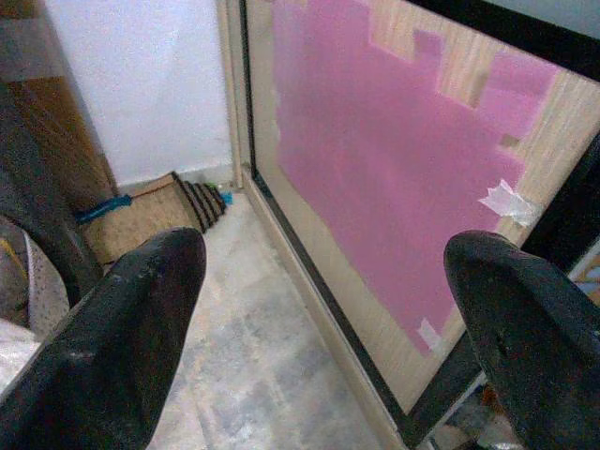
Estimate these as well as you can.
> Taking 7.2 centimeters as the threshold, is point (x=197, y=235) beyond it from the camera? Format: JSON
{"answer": true}
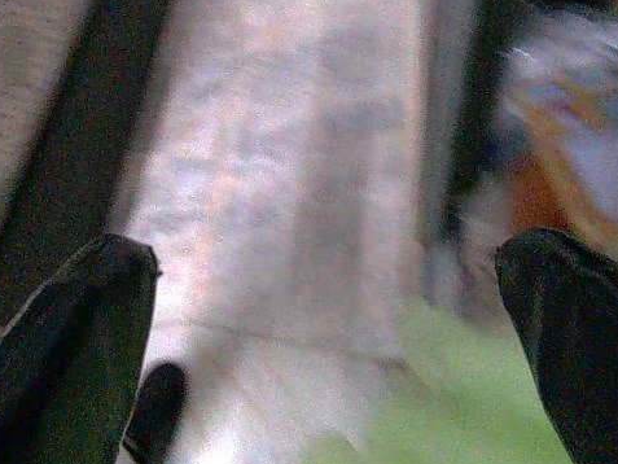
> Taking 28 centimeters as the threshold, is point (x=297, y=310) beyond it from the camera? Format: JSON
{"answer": true}
